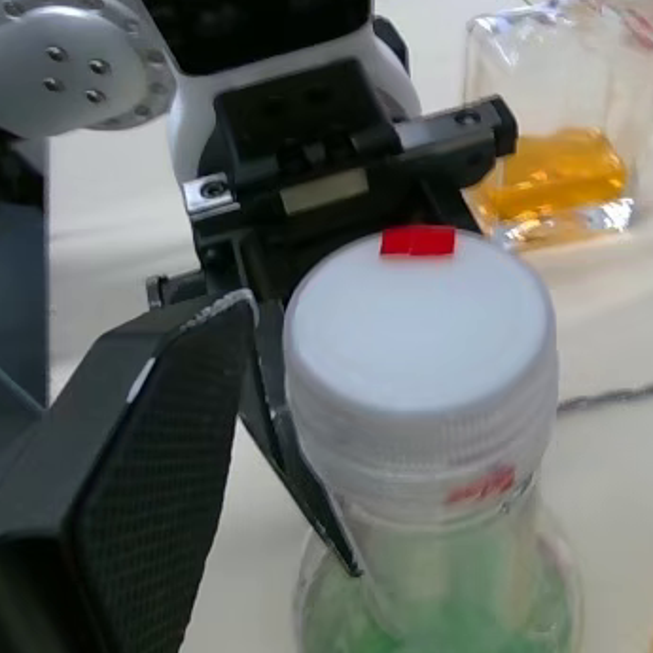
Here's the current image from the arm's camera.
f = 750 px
[request] The white cap at pixel (421, 358) width?
[reply] 36 millimeters
